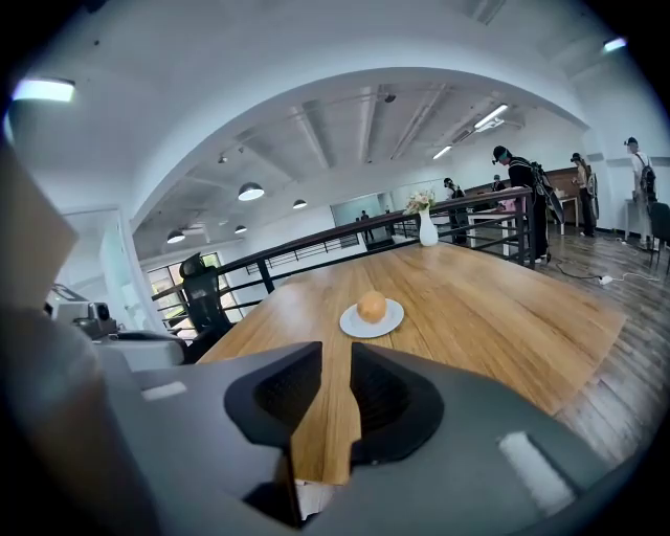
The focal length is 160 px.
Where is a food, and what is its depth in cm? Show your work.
Pixel: (371, 306)
Endpoints: (361, 317), (384, 295)
Apparent span = sqrt((384 - 361)^2 + (317 - 295)^2) = 32 px
Real span ≈ 6.9 cm
Depth = focal length * real span / apparent span = 160 * 6.9 / 32 = 34.5 cm
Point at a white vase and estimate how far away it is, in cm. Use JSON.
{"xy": [428, 231], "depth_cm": 78.9}
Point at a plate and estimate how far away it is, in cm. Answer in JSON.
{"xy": [350, 326], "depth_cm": 35.1}
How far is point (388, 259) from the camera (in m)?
0.803
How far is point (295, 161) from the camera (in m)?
4.583
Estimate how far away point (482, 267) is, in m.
0.411
